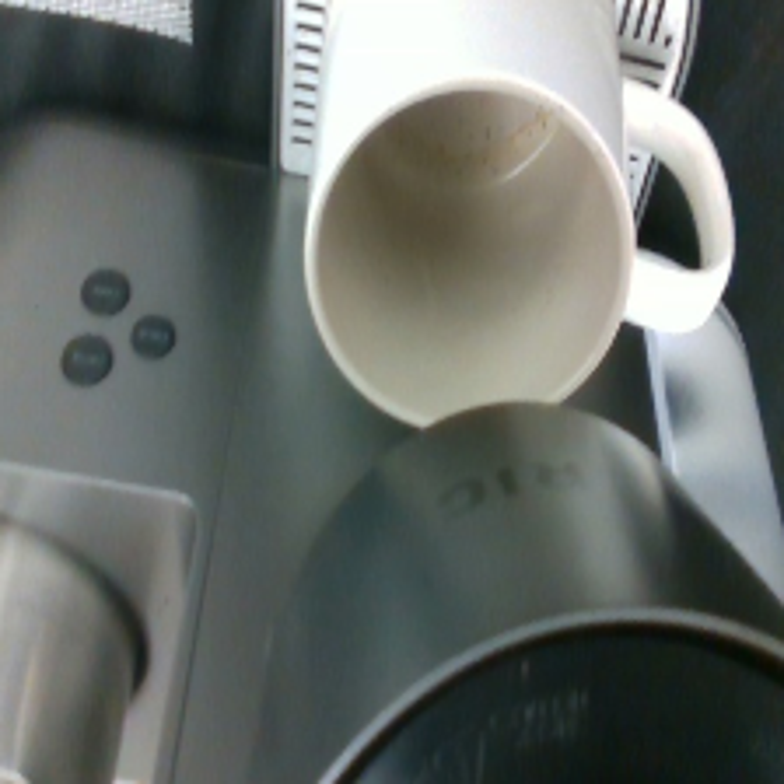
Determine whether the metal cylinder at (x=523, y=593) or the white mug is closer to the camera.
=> metal cylinder
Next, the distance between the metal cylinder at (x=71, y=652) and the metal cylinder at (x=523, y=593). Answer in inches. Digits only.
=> 8.3
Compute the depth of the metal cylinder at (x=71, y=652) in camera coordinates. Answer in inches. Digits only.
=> 11.2
